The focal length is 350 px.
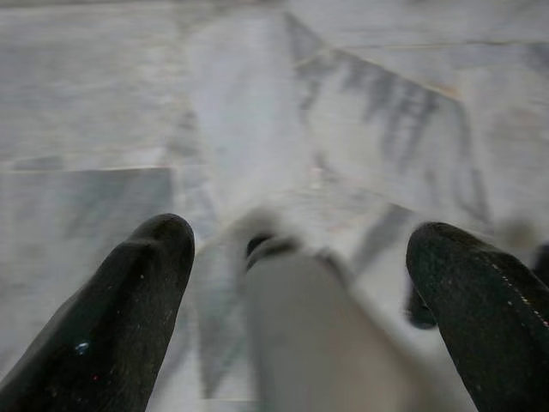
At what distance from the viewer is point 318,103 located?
0.668 meters

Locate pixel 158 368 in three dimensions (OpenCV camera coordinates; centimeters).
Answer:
(-2.7, 3.7, 7.8)

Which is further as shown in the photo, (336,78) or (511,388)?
(336,78)

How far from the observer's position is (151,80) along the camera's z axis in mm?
655

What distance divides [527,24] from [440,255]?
1.051 m

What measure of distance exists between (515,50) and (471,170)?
358 mm

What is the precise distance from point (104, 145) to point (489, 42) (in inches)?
35.16

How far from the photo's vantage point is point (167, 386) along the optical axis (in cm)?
61.6

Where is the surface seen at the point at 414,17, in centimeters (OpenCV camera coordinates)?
(30.6, -42.1, 79.3)

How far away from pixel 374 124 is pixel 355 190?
5.46 inches

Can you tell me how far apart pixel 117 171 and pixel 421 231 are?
25.23 inches

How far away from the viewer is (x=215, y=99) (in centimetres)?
65.7

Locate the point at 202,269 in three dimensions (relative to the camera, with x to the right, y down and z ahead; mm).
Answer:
(-139, 119, 631)

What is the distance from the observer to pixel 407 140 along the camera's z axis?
69.2cm

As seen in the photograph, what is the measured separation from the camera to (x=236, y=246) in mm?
638

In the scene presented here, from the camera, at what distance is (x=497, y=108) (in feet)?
2.665

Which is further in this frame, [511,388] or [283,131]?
[283,131]

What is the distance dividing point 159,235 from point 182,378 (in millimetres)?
632

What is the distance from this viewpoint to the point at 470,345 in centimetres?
7.5

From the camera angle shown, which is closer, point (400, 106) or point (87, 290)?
point (87, 290)

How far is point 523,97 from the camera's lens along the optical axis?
833mm
